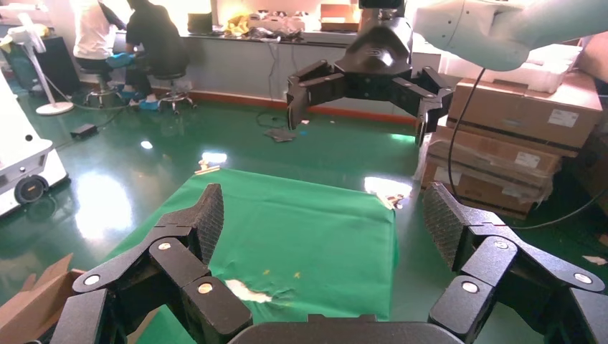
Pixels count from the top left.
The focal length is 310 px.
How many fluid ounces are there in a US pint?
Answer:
There are 16 US fluid ounces in a US pint.
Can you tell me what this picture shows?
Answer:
It shows a robot gripper's view of a workspace with a green cloth, another robotic gripper facing it, and people in the background.
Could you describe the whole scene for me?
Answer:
Black gripper fingers frame the foreground, with a green cloth spread out between them and another black gripper on a pale robot arm hanging above. Cardboard boxes are stacked on the right, and two people sit near a long counter at the back left. The floor is a glossy green that reflects bright light.
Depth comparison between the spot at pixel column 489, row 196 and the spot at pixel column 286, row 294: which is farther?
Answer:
the spot at pixel column 489, row 196
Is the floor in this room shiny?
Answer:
Yes, it's quite glossy.
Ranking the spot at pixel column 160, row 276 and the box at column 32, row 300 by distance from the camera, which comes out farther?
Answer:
the box at column 32, row 300
